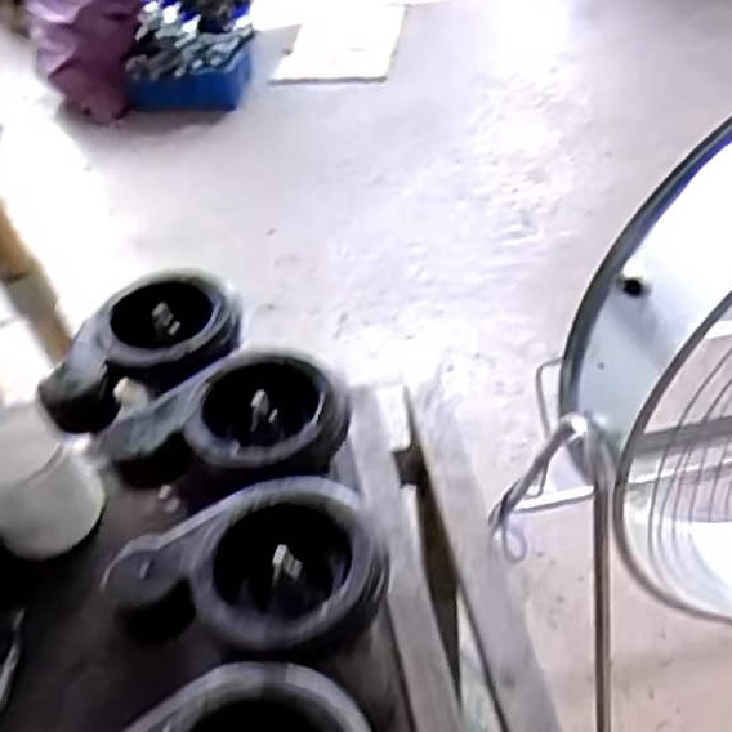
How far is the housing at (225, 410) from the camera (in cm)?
62.1
